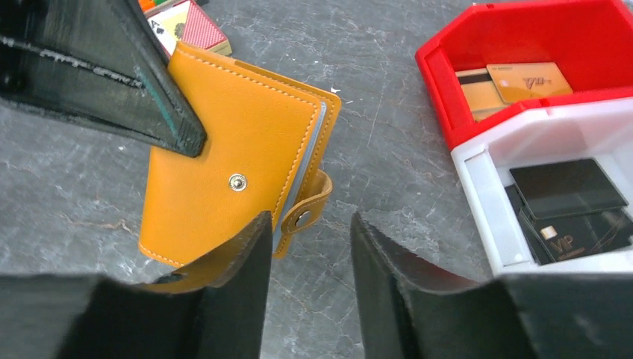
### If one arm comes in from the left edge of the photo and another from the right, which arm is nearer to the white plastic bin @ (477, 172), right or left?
right

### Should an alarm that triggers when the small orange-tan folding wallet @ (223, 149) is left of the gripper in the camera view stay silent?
no

